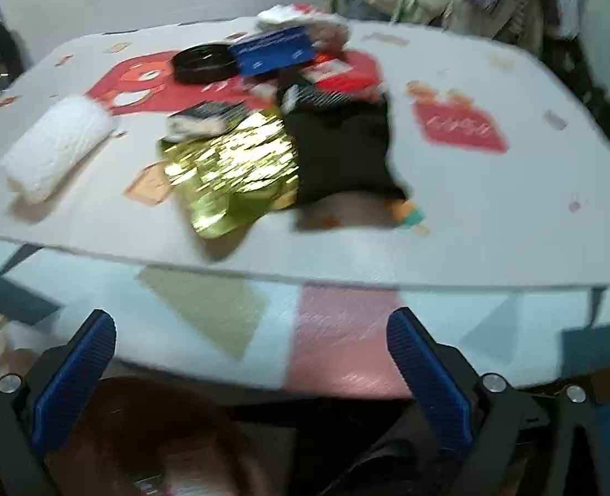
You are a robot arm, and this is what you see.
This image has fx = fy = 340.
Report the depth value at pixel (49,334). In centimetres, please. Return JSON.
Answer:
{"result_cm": 17.9}
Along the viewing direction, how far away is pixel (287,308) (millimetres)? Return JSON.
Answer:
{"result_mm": 191}
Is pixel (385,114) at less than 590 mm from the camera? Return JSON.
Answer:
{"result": true}
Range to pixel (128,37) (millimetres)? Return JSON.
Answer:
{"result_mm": 479}
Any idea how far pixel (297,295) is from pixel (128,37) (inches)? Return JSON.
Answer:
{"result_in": 23.5}
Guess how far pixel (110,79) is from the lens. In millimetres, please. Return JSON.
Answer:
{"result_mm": 368}
